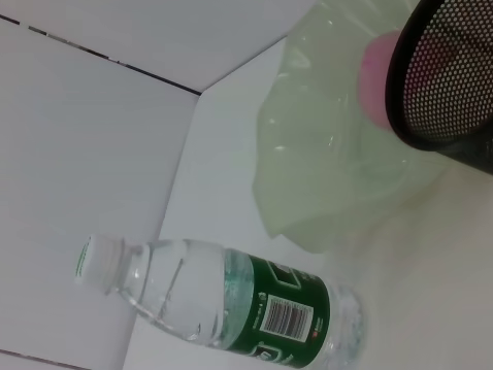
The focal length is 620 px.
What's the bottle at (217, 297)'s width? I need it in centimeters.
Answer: 5.6 centimeters
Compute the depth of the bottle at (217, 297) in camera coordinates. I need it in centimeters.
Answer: 35.8 centimeters
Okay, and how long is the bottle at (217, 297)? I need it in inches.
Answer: 7.0 inches
